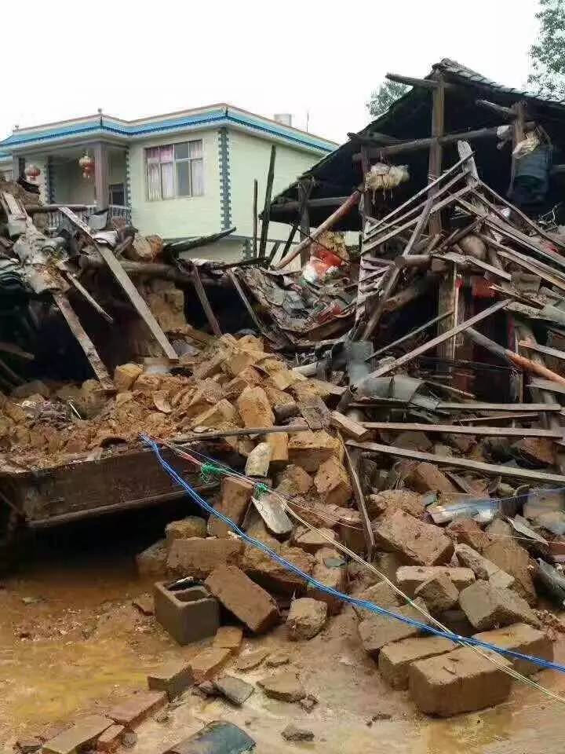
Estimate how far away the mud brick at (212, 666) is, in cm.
507.0
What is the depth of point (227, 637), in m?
5.43
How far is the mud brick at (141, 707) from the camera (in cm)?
454.7
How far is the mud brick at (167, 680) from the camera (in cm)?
480.1
